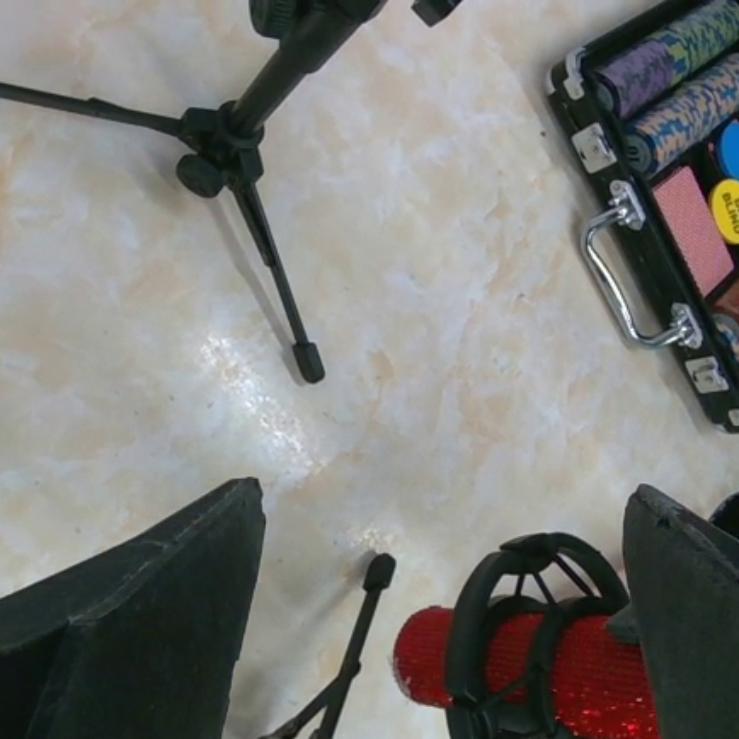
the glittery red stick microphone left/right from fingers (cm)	right by 4.8
